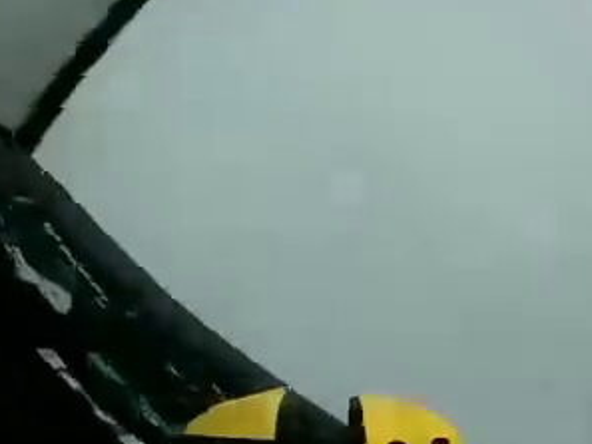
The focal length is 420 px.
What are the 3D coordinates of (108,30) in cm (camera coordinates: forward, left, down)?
(95.6, 50.4, -49.6)

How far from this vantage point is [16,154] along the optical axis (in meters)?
0.782

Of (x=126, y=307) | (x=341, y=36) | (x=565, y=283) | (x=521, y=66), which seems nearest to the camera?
(x=126, y=307)

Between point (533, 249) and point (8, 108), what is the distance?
3.889 feet

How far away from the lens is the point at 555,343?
0.551 m

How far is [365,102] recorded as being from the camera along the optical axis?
73.4 cm

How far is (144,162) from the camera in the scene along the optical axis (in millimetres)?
826

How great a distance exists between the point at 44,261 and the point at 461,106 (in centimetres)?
67.2

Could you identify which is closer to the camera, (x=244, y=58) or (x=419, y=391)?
(x=419, y=391)

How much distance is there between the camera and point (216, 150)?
78.7cm

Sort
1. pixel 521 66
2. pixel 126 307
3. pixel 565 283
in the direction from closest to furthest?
pixel 126 307, pixel 565 283, pixel 521 66

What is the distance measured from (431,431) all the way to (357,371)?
1.873 ft

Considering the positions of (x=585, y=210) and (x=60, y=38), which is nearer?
(x=585, y=210)

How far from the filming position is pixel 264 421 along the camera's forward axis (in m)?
0.090

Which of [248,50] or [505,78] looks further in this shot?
[248,50]

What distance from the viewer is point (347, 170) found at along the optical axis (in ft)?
2.329

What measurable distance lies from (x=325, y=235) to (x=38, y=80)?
83.2 centimetres

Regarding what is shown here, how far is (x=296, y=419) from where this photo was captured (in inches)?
3.84

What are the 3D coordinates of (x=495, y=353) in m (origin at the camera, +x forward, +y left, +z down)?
(0.574, -0.302, 0.206)

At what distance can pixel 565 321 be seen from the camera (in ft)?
1.817

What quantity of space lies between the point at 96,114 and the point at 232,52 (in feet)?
1.186

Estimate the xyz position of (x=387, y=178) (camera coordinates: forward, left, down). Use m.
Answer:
(0.688, -0.152, -0.073)

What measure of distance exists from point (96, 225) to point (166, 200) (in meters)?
0.156
